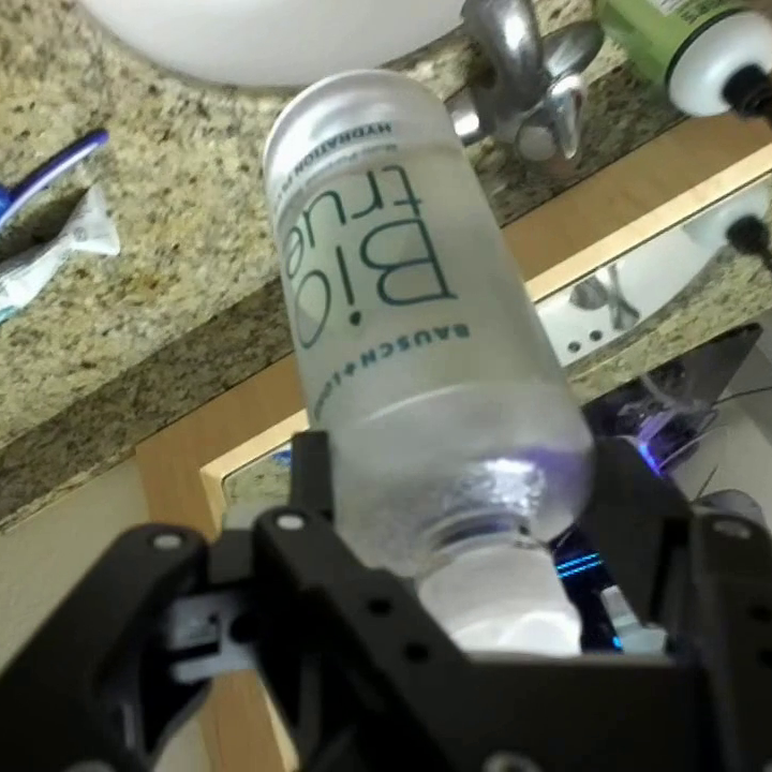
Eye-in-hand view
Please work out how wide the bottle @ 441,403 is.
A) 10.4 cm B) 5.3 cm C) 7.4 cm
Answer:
B) 5.3 cm
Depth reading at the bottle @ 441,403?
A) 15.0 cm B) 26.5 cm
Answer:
A) 15.0 cm
